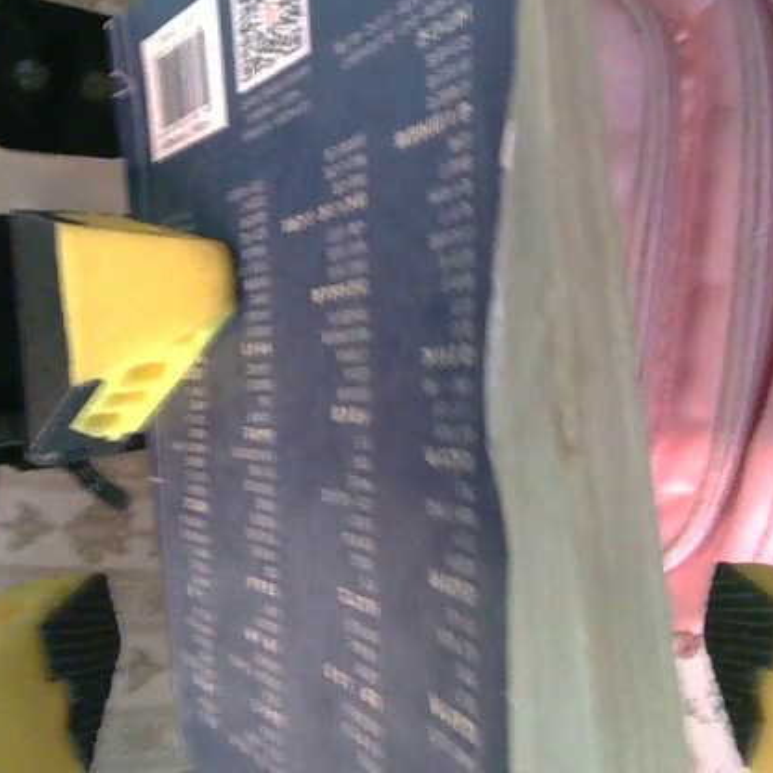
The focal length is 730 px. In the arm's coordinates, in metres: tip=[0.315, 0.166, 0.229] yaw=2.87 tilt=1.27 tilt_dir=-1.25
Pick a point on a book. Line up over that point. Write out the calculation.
Book: pixel (339, 439)
Going straight down, the gripper lands at: (493, 607)
Gap right in the picture ≈ -0.025 m
Gap up in the picture ≈ 0.030 m
Picture right, in the arm's axes = (cos(yaw), sin(yaw)) = (cos(2.87), sin(2.87)) = (-0.963, 0.268)
Picture up, in the arm's axes = (-sin(yaw), cos(yaw)) = (-0.268, -0.963)
Move = gap right * picture right + gap up * picture up = -0.025 * (-0.963, 0.268) + 0.030 * (-0.268, -0.963) = (0.016, -0.036) m
Target = tip + move = (0.315, 0.166) + (0.016, -0.036) = (0.331, 0.130) m
Length of the move = sqrt(0.016^2 + (-0.036)^2) = 0.039 m
Lined up already (within 0.02 m)? 0.039 >= 0.02, so no
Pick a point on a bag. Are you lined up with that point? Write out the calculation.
Bag: pixel (770, 253)
Going straight down, the gripper lands at: (493, 607)
Gap right in the picture ≈ -0.021 m, after correcting for the viewing angle (in raw pixels, the point is right of the landing spot)
Gap up in the picture ≈ 0.109 m
Picture right, in the arm's axes = (cos(yaw), sin(yaw)) = (cos(2.87), sin(2.87)) = (-0.963, 0.268)
Picture up, in the arm's axes = (-sin(yaw), cos(yaw)) = (-0.268, -0.963)
Move = gap right * picture right + gap up * picture up = -0.021 * (-0.963, 0.268) + 0.109 * (-0.268, -0.963) = (-0.009, -0.111) m
Target = tip + move = (0.315, 0.166) + (-0.009, -0.111) = (0.306, 0.055) m
Length of the move = sqrt((-0.009)^2 + (-0.111)^2) = 0.111 m
Lined up (within 0.02 m)? 0.111 >= 0.02, so no
